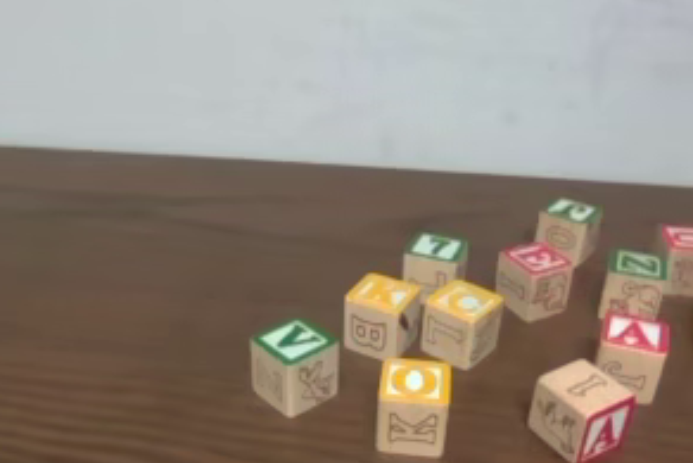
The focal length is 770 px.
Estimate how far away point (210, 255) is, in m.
0.484
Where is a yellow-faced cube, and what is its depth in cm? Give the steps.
Pixel: (411, 381)
Endpoints: (409, 455), (417, 362)
Size in pixels = sqrt((417 - 409)^2 + (455 - 362)^2) = 93 px
Actual size: about 4.0 cm
Distance = focal length * actual size / size in pixels = 770 * 4.0 / 93 = 33.1 cm
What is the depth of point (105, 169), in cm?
59.7
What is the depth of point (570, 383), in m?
0.330
